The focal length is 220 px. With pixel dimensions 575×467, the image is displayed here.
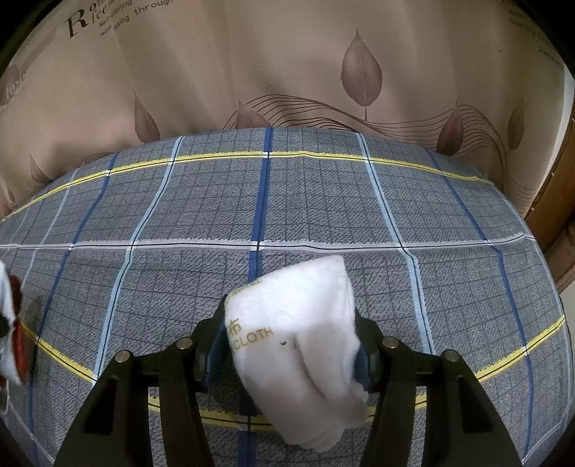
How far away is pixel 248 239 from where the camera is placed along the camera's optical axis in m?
0.138

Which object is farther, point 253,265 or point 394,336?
point 253,265

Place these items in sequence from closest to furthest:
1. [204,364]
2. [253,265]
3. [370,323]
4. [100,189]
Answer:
[204,364]
[370,323]
[253,265]
[100,189]

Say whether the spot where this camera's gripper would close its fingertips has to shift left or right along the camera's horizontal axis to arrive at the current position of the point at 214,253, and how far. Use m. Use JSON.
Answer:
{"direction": "left", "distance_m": 0.045}

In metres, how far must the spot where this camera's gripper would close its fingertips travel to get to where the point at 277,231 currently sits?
0.047

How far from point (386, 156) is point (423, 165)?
47mm

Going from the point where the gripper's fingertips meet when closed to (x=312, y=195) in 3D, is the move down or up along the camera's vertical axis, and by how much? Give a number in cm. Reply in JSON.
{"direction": "up", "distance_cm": 7.2}

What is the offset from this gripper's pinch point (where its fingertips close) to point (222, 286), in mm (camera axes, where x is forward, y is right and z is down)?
(-12, -36, -13)

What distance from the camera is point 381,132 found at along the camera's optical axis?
0.772ft

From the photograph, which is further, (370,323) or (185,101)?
(185,101)

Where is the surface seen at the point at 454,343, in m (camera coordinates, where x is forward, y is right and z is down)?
(0.087, 0.093, 0.055)

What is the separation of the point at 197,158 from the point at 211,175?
35 mm

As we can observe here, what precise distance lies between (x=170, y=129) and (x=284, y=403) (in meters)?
0.283

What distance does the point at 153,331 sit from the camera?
9.8 centimetres

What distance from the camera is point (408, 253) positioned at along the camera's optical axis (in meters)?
0.128

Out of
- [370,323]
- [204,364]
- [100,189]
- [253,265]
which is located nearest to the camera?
[204,364]

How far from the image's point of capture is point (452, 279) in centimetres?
11.3

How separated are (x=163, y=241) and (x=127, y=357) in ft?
0.309

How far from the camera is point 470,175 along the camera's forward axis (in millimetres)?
201

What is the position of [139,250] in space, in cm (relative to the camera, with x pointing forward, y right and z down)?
(13.4, -10.5, 0.5)

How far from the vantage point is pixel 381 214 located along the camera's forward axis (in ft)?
0.497

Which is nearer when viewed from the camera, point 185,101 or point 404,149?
point 185,101

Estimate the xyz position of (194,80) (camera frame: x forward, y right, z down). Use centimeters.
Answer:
(17.4, -9.8, -17.5)

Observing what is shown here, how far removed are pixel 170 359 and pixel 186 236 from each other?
9.3 centimetres

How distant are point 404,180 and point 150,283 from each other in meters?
0.221

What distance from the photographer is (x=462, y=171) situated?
0.205 m

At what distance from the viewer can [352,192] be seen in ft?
0.550
